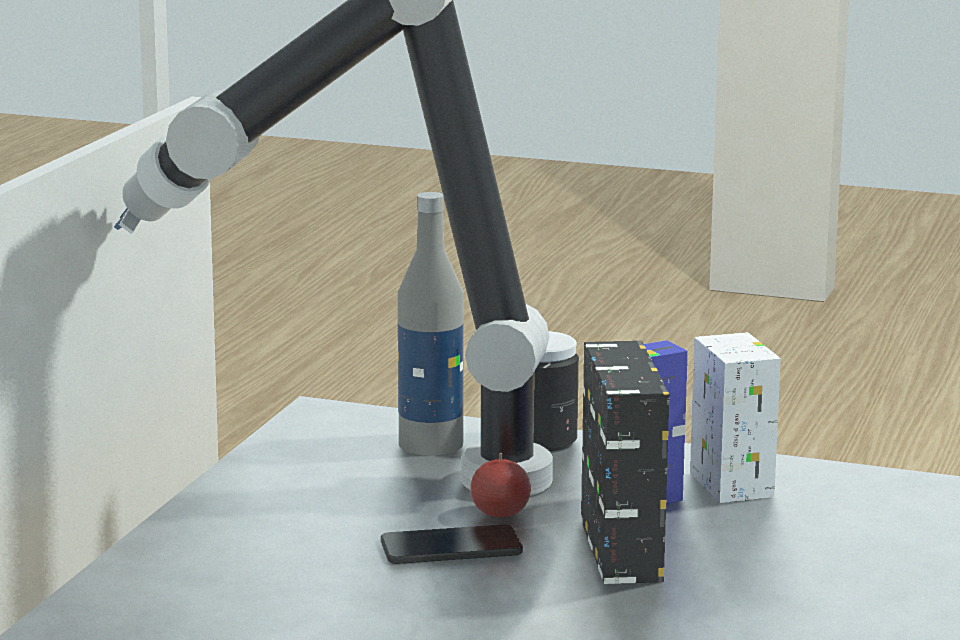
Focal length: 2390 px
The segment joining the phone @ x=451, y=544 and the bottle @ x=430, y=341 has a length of 0.3 metres.
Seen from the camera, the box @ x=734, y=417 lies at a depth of 2.6 metres.
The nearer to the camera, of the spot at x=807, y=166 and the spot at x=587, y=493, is the spot at x=587, y=493.
